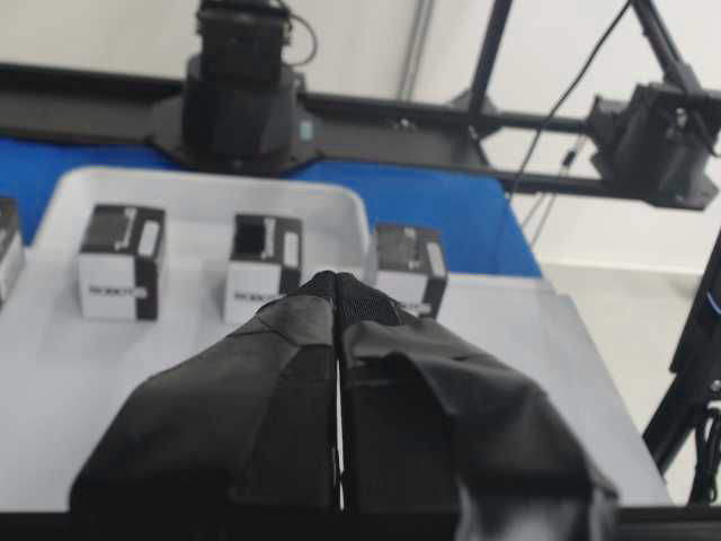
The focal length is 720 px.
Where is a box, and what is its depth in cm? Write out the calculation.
Position in the image: (124, 239)
Edges: (117, 318), (124, 206)
Size in pixels = √((124 − 117)² + (318 − 206)²) = 112 px
True size ≈ 7.5 cm
Depth = focal length × true size ÷ size in pixels = 720 × 7.5 ÷ 112 = 48.2 cm
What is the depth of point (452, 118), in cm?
94.9
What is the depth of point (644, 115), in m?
0.839
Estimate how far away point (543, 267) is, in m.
2.098
